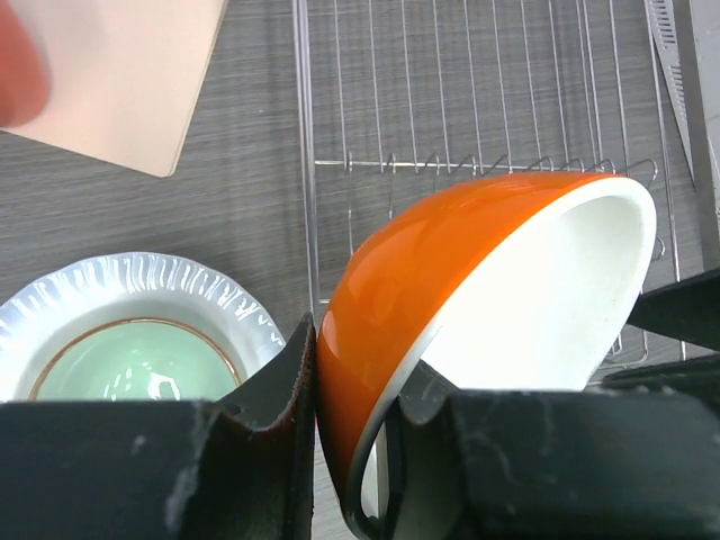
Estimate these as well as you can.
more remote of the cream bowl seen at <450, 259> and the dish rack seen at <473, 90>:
The dish rack
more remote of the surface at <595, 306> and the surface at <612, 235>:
The surface at <595, 306>
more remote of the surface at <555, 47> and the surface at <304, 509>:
The surface at <555, 47>
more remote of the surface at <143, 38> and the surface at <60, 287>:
The surface at <143, 38>
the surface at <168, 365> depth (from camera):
0.292 m
